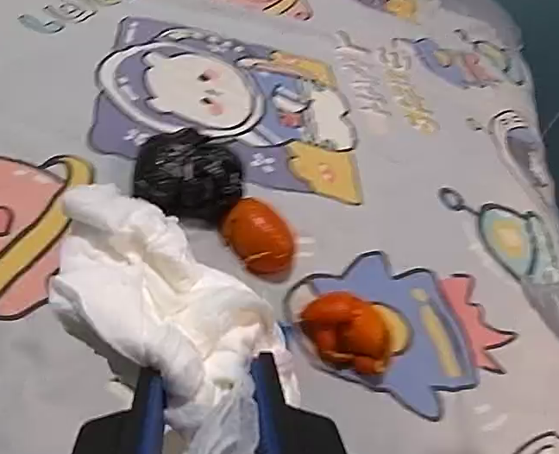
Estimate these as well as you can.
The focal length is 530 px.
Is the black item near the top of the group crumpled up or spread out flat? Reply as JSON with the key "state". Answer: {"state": "crumpled up"}
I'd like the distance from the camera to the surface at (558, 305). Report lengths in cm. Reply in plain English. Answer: Around 21.2 cm.
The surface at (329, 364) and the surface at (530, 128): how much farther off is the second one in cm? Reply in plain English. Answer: Roughly 44.3 cm.
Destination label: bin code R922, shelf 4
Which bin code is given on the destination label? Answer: R922
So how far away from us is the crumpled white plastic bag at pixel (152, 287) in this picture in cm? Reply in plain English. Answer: Looks like 14.0 cm.
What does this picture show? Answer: A gripper with blue-edged jaws holds a crumpled white bag-like item over a cartoon-patterned cloth, near a black bundle and two orange bundles.
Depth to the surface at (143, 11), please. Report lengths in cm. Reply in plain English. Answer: 58.7 cm, roughly.
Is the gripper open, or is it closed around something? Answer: The gripper is closed around a crumpled white item.
